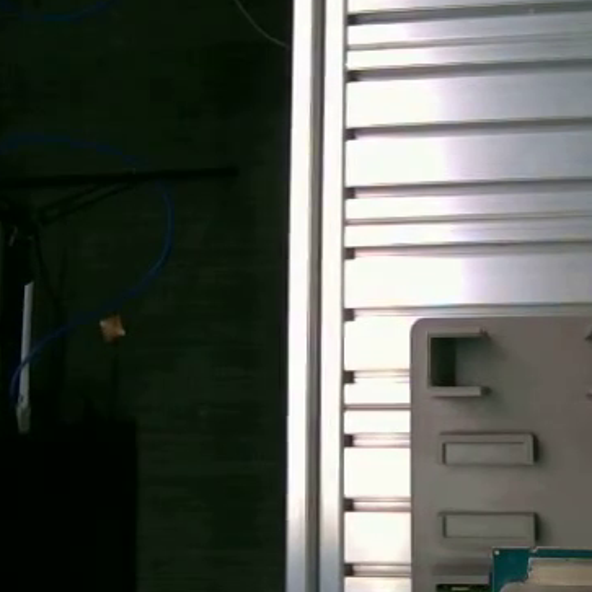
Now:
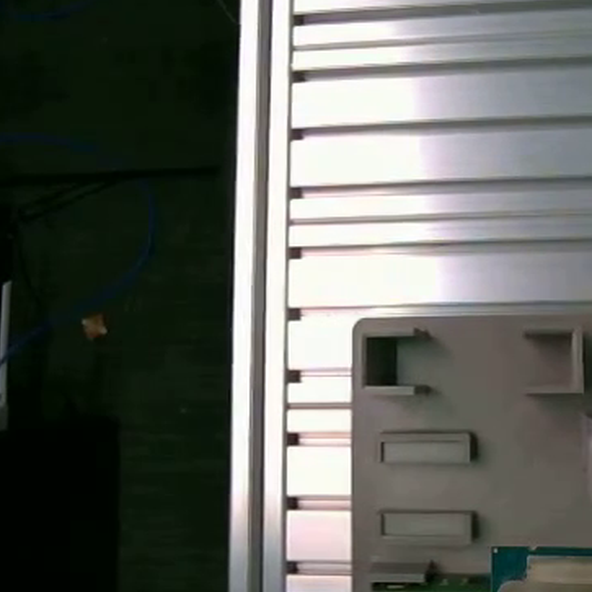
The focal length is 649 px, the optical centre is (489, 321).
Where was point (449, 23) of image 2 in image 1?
[503, 23]
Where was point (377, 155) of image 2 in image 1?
[433, 156]
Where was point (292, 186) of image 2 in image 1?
[347, 186]
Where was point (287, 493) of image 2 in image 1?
[344, 494]
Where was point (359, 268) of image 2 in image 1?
[415, 269]
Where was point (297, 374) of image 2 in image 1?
[352, 375]
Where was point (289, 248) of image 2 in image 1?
[344, 249]
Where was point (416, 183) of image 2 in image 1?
[473, 183]
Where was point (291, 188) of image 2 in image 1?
[346, 188]
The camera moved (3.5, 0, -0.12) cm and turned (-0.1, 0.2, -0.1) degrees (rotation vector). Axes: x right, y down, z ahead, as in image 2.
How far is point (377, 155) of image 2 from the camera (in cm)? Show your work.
Same point in image 1: (433, 156)
Lens distortion: small
Without the rotation = (433, 156) rotated by (0.1, -0.2, 0.1) degrees = (431, 155)
Parallax in x = 431 - 377 = 54 px
Pixels from centre = 431 - 489 = -58 px
Depth = (focal length * move right - pixels from centre * move ahead) / parallax = (649 * 3.5 - (-58) * (-0.12)) / 54 = (2271.5 - 6.96) / 54 = 2264.54 / 54 = 41.9 cm
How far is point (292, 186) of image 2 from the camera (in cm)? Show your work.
Same point in image 1: (347, 186)
Lens distortion: small
Without the rotation = (347, 186) rotated by (0.1, -0.2, 0.1) degrees = (345, 184)
Parallax in x = 345 - 292 = 53 px
Pixels from centre = 345 - 489 = -144 px
Depth = (focal length * move right - pixels from centre * move ahead) / parallax = (649 * 3.5 - (-144) * (-0.12)) / 53 = (2271.5 - 17.28) / 53 = 2254.22 / 53 = 42.5 cm
